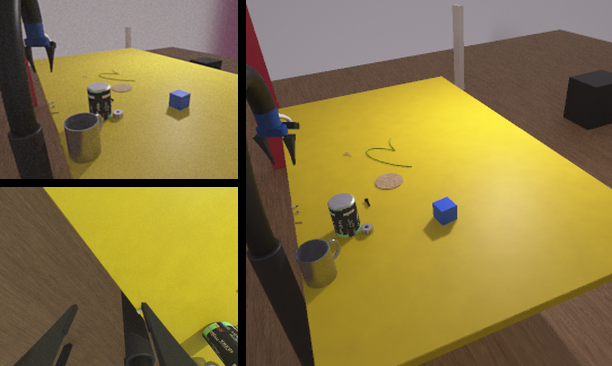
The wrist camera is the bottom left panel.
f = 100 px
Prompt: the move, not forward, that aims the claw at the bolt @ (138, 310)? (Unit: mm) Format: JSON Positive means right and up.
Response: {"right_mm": 58, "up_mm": -102}

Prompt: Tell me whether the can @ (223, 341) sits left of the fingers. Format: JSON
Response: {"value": false}

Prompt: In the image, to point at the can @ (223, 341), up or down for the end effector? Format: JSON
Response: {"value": "down"}

